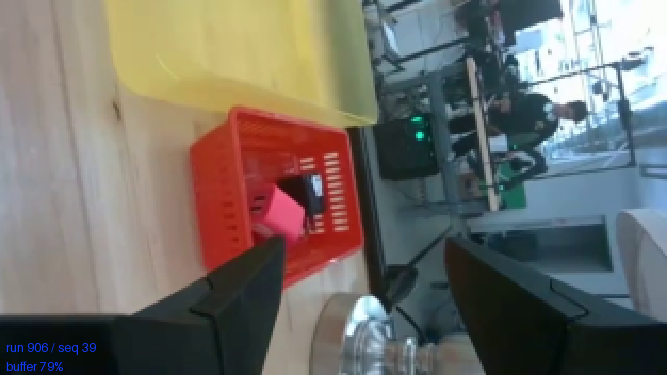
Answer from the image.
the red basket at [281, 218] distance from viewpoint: 10.0 inches
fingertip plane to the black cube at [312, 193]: 7.2 inches
